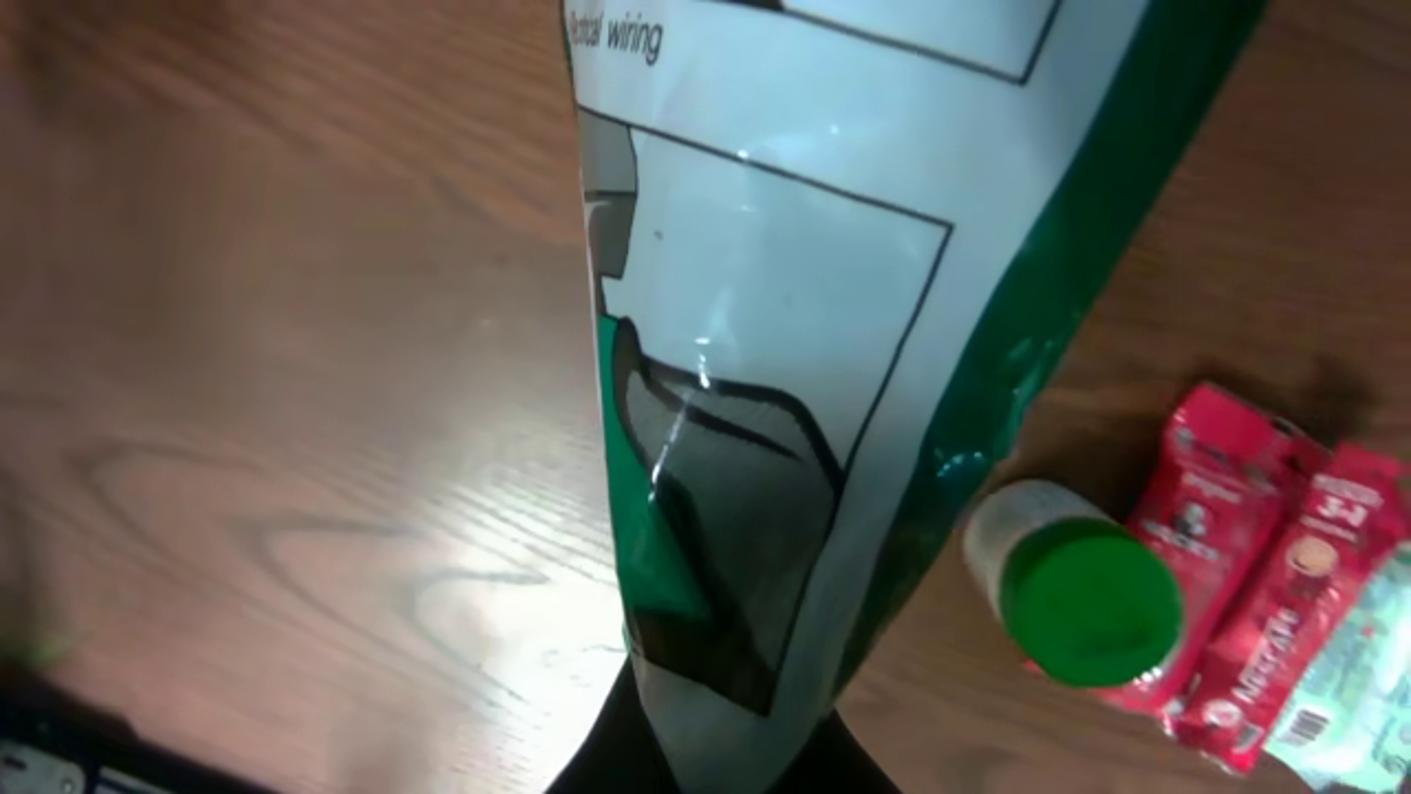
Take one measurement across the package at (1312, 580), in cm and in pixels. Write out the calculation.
True size: about 16.1 cm
Edges: (1204, 751), (1390, 459)
Size in pixels = sqrt((1390 - 1204)^2 + (751 - 459)^2) = 346 px
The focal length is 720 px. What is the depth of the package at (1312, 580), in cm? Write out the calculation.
Distance = focal length * true size / size in pixels = 720 * 16.1 / 346 = 33.5 cm
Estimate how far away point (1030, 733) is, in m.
0.386
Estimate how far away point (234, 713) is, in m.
0.441
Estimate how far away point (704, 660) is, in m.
0.065
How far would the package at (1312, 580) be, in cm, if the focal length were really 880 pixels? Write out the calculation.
Distance = focal length * true size / size in pixels = 880 * 16.1 / 346 = 40.9 cm
